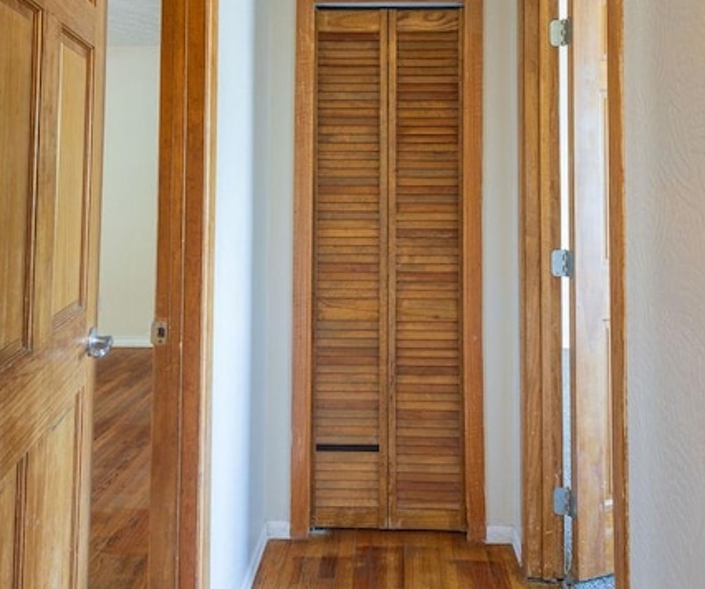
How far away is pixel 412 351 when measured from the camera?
2720mm

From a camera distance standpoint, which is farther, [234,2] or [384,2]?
[384,2]

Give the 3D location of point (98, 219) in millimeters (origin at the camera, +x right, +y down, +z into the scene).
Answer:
(-504, -148, 1461)

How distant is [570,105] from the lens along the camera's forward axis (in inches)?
87.6

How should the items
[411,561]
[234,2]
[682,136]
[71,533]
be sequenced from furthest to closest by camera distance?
[411,561], [234,2], [71,533], [682,136]

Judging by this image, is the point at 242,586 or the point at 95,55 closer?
the point at 95,55

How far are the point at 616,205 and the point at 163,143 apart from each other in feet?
3.24

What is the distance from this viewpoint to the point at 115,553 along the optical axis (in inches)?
98.7

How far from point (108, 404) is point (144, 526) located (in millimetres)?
2052

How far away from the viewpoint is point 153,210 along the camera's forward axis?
636cm

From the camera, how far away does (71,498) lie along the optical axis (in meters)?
1.35

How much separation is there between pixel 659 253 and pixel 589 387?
1144mm

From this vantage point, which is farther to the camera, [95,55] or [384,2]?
[384,2]

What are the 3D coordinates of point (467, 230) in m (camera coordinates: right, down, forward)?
(0.43, -0.23, 2.64)

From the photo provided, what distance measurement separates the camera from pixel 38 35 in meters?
1.12

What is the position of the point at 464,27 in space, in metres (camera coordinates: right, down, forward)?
(0.42, -0.98, 2.69)

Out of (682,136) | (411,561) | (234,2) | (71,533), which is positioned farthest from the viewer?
(411,561)

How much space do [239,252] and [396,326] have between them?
78 centimetres

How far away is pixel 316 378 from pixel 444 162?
95 cm

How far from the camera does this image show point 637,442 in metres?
1.18

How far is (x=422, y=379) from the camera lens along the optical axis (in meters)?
2.71

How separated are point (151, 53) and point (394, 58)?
4.33 metres

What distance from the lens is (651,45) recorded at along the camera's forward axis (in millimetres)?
1128
